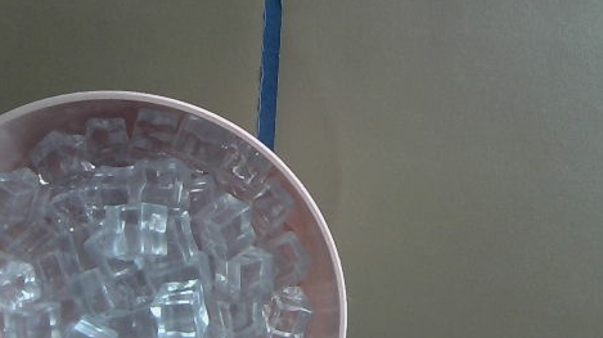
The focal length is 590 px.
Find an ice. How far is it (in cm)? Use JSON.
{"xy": [31, 327], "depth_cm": 29.5}
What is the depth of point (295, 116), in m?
0.352
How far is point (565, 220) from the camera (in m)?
0.368
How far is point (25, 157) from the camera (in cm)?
29.8
